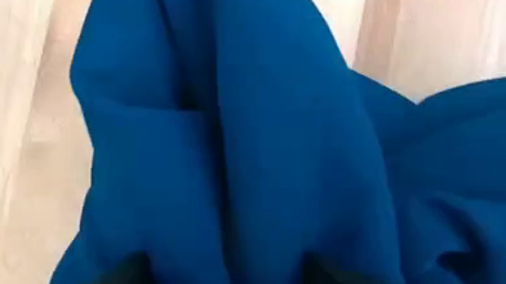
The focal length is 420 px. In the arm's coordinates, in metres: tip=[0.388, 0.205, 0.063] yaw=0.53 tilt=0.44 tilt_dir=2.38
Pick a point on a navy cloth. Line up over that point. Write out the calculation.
Navy cloth: at (223, 220)
Where the gripper would land: (233, 266)
Offset right in the image ≈ -0.002 m
Offset up in the image ≈ 0.013 m
Image right, in the arm's axes = (cos(yaw), sin(yaw)) = (cos(0.53), sin(0.53)) = (0.863, 0.506)
Image up, in the arm's axes = (-sin(yaw), cos(yaw)) = (-0.506, 0.863)
Move = offset right * image right + offset up * image up = -0.002 * (0.863, 0.506) + 0.013 * (-0.506, 0.863) = (-0.008, 0.010) m
New position = tip + move = (0.388, 0.205) + (-0.008, 0.010) = (0.380, 0.215) m
Distance to move = sqrt((-0.008)^2 + 0.010^2) = 0.013 m
Lined up already (within 0.02 m)? 0.013 < 0.02, so yes
